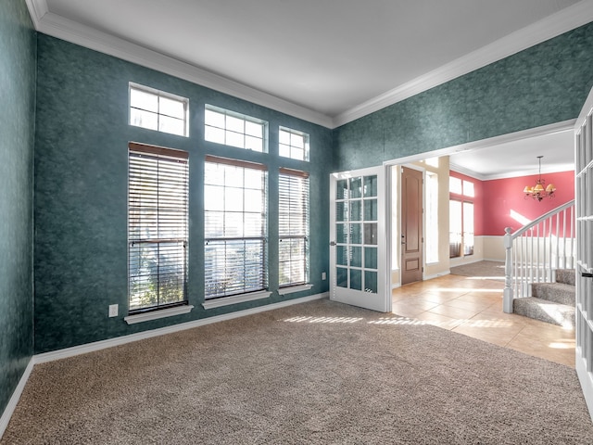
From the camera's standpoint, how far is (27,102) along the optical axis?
7.35 feet

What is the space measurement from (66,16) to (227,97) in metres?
1.64

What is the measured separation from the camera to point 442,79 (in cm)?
330

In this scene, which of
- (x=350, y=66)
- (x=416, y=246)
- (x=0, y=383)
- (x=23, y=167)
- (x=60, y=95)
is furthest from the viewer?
(x=416, y=246)

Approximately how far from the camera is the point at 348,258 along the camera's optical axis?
4414 mm

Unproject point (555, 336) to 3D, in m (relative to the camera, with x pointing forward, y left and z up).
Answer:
(3.08, -2.82, -1.23)

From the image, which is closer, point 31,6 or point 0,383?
point 0,383

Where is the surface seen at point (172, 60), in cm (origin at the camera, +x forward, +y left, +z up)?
(315, 137, 180)

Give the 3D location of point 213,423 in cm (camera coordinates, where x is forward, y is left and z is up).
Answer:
(172, 50, -121)

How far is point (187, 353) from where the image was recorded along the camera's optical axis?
267 centimetres

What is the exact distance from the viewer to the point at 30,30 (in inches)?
91.1

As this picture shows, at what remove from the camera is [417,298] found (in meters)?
4.78

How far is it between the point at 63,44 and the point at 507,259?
18.9ft

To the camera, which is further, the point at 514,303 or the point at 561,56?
the point at 514,303

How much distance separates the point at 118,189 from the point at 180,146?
820 millimetres

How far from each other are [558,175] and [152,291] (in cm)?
1094

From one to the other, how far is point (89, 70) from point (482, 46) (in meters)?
3.90

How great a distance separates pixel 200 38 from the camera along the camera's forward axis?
279cm

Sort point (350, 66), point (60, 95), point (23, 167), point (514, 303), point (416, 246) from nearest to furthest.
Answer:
point (23, 167)
point (60, 95)
point (350, 66)
point (514, 303)
point (416, 246)

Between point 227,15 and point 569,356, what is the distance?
4.34 metres

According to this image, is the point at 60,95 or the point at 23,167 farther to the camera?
the point at 60,95

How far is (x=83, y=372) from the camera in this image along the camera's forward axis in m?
2.33

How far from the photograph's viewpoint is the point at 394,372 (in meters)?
2.31
